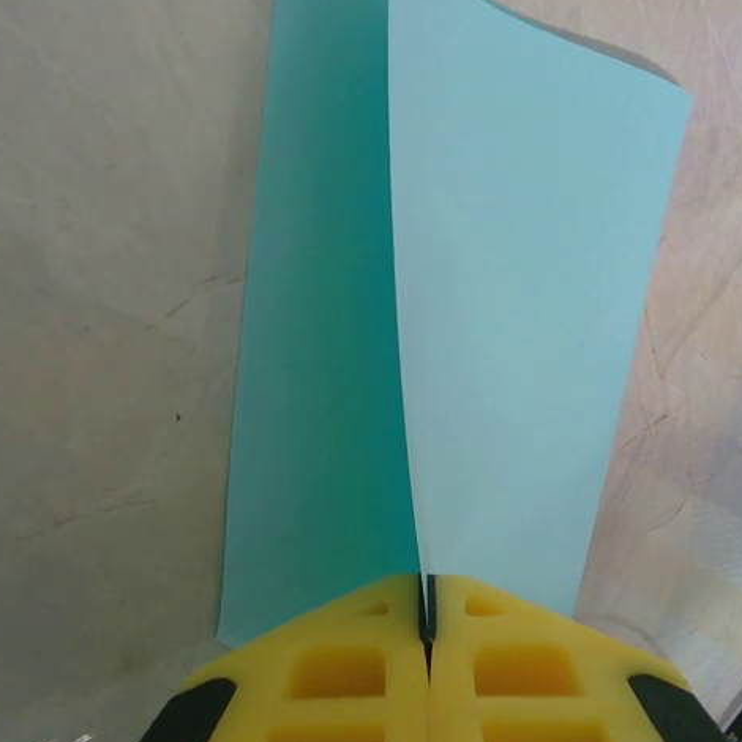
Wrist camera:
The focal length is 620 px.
Right now, the paper @ (529, 152) is 2.9 inches from the gripper tips.
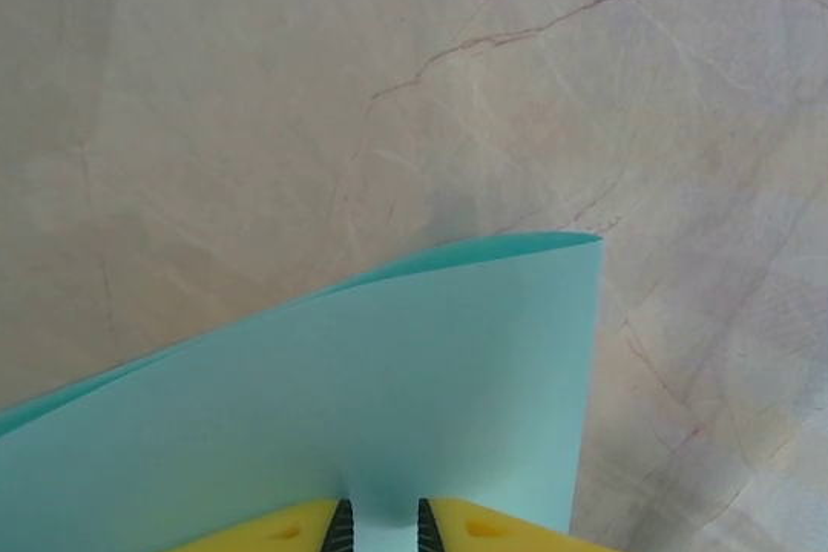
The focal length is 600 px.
Right now, the paper @ (427, 377) is 1.0 inches from the gripper tips.
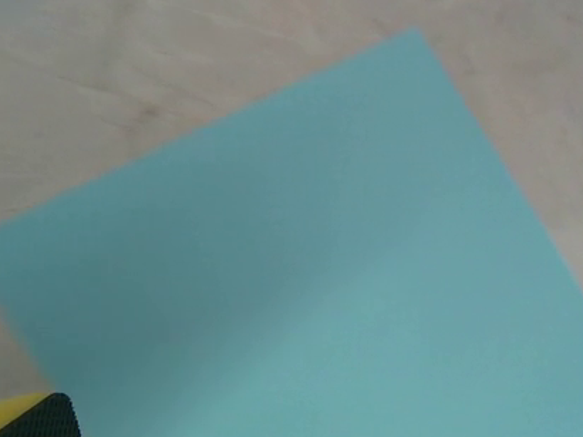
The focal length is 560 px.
Right now, the turquoise paper @ (317, 335) is 3.9 inches from the gripper tips.
